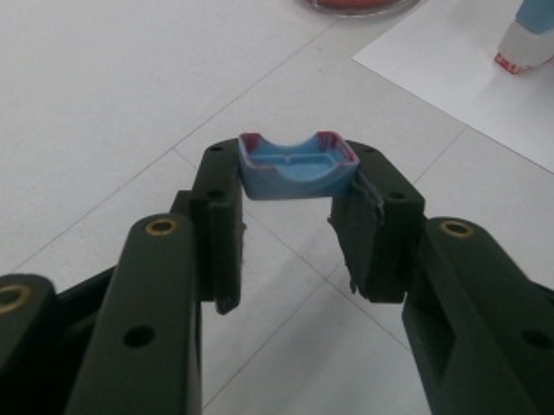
How far does the point at (497, 70) lie from the point of view of this shot, in centimeters? Reply in plain English.
=> The point at (497, 70) is at a depth of 17.9 centimeters.
Does the gap between the lens and the point at (149, 237) exceed 9 centimeters?
=> no
For this image, determine the depth of the point at (291, 90). [centimeters] Reply in plain English.
=> Relative to the camera, the point at (291, 90) sits at a depth of 18.2 centimeters.
Could you check which is nearer to the camera, the point at (437, 199) or the point at (418, 331)? Reply in plain English.
=> In this photo, of the point at (437, 199) and the point at (418, 331), the one closer to the camera is the point at (418, 331).
So how far away from us is the point at (179, 329) in this picture, in centimeters? Reply in plain English.
=> The range from the camera to the point at (179, 329) is 5.3 centimeters.
Estimate the camera's range to the point at (366, 76). [centimeters] Reply in plain English.
=> The distance between the camera and the point at (366, 76) comes out to 18.3 centimeters.
